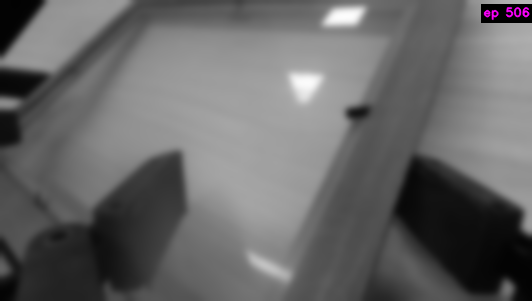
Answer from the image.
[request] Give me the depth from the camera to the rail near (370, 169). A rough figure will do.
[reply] Roughly 7 cm.
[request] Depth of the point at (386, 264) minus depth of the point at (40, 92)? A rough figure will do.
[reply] Something like -12 cm.
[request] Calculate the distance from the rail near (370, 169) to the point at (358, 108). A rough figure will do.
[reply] ~4 cm
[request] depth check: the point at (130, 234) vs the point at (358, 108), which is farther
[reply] The more distant is the point at (358, 108).
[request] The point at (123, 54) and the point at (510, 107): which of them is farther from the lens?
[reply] My answer is the point at (123, 54).
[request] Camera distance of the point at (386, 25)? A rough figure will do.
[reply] Approximately 14 cm.
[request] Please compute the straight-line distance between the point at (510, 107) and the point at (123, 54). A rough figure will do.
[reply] Around 27 cm.
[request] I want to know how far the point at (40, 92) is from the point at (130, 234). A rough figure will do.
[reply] About 23 cm, straight-line.
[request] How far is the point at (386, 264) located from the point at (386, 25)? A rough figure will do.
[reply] roughly 12 cm
